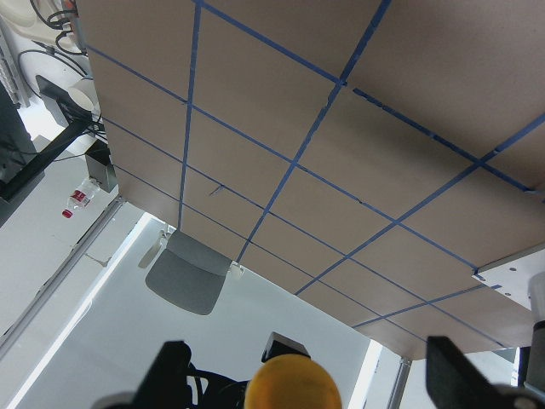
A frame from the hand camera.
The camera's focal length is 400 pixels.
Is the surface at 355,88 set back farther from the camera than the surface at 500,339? No.
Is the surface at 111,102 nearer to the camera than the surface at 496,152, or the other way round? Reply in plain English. Looking at the surface at 496,152 and the surface at 111,102, the camera sits closer to the surface at 496,152.
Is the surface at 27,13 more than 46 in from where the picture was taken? No.
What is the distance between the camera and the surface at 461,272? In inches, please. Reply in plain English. The depth of the surface at 461,272 is 33.5 in.
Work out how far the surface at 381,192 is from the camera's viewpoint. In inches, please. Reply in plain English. The depth of the surface at 381,192 is 29.5 in.
